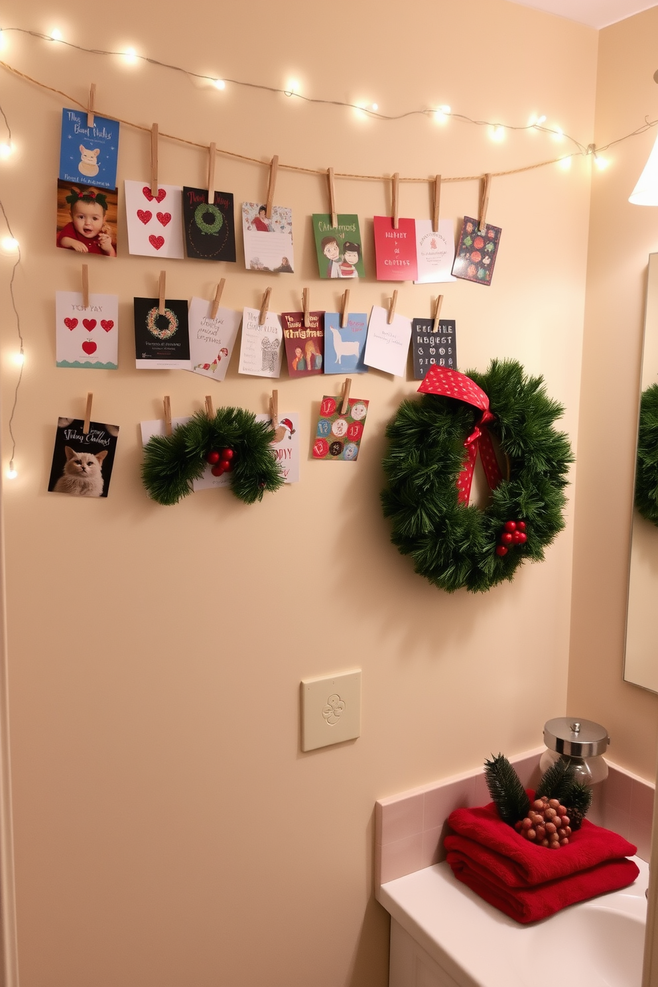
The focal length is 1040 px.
* **est. distance the light switch plate located at (x=330, y=709) to the folded red towel located at (x=542, y=892):** 0.42 metres
* **d(the greeting card located at (x=211, y=339), the large green christmas wreath located at (x=441, y=465)):** 0.39 metres
* **real distance the red ribbon bow with white dots located at (x=479, y=433) to the surface at (x=131, y=364):** 0.55 metres
* **range the surface at (x=87, y=51) to the surface at (x=440, y=532):** 0.83 metres
* **the red ribbon bow with white dots camera distance:** 1.61 metres
